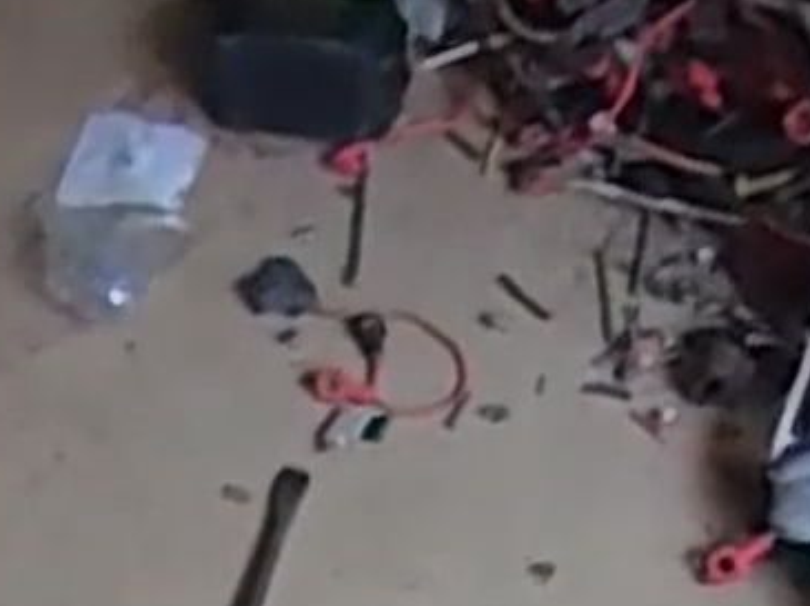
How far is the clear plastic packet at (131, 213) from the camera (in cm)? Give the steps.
Edges: (112, 106), (112, 317)
Actual size ≈ 12.0 cm
Apparent size = 317 - 106 = 211 px
Focal length ≈ 1760 px
Depth = focal length · actual size / apparent size = 1760 · 12.0 / 211 = 100.1 cm
